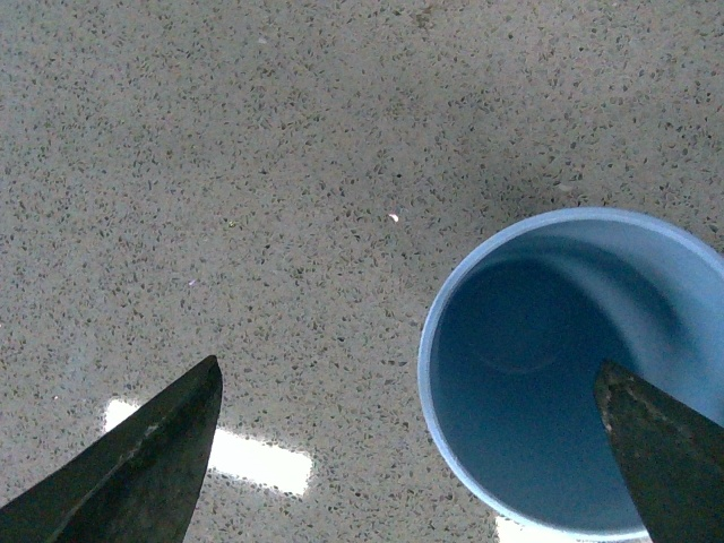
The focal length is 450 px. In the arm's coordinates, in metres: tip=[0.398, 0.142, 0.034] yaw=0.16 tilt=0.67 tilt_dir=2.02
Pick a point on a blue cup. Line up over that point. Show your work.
Blue cup: pixel (571, 289)
Going straight down, the gripper lands at: (403, 370)
Gap right in the picture ≈ 0.062 m
Gap up in the picture ≈ 0.028 m
Picture right, in the arm's axes = (cos(yaw), sin(yaw)) = (cos(0.16), sin(0.16)) = (0.987, 0.159)
Picture up, in the arm's axes = (-sin(yaw), cos(yaw)) = (-0.159, 0.987)
Move = gap right × picture right + gap up × picture up = 0.062 × (0.987, 0.159) + 0.028 × (-0.159, 0.987) = (0.057, 0.037) m
Goal = tip + move = (0.398, 0.142) + (0.057, 0.037) = (0.455, 0.179) m
Length of the move = √(0.057² + 0.037²) = 0.068 m
Already lined up (within 0.02 m)? 0.068 ≥ 0.02, so no
